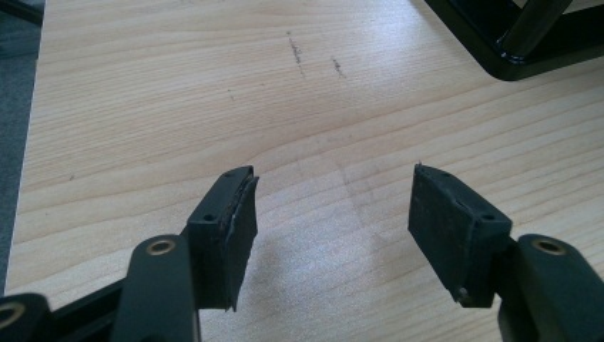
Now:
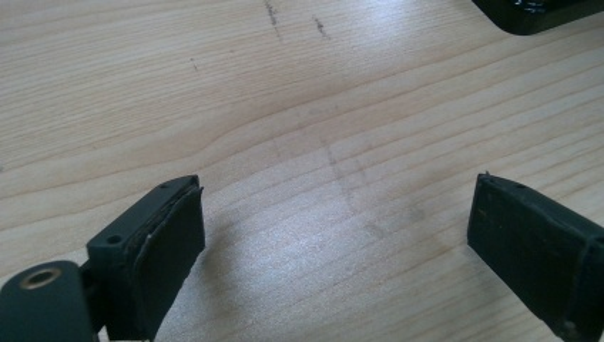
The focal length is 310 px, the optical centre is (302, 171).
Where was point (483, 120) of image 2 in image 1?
[472, 152]
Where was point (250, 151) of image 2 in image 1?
[277, 171]
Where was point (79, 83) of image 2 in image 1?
[134, 106]
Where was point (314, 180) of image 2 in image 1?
[330, 196]
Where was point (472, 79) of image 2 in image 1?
[464, 116]
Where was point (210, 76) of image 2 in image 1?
[244, 105]
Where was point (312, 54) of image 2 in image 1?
[330, 90]
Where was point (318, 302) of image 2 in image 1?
[333, 296]
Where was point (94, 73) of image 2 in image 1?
[147, 98]
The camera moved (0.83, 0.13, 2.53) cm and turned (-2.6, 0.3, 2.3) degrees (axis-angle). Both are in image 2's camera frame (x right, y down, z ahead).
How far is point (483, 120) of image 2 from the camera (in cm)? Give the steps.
In image 1: (472, 152)
Lens distortion: small
Without the rotation = (472, 152) rotated by (2.6, -0.3, -2.3) degrees = (469, 131)
Disparity in x = 469 − 483 = -14 px
Pixels from centre = 469 − 302 = 167 px
Depth = (focal length × move right − pixels from centre × move ahead) / disparity = (310 × 0.83 − 167 × 2.53) / (-14) = (257.3 − 422.51) / (-14) = -165.21 / (-14) = 11.8 cm
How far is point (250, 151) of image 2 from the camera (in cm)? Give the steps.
In image 1: (277, 171)
Lens distortion: small
Without the rotation = (277, 171) rotated by (2.6, -0.3, -2.3) degrees = (275, 158)
Disparity in x = 275 − 250 = 25 px
Pixels from centre = 275 − 302 = -27 px
Depth = (focal length × move right − pixels from centre × move ahead) / disparity = (310 × 0.83 − (-27) × 2.53) / 25 = (257.3 − (-68.31)) / 25 = 325.61 / 25 = 13.0 cm
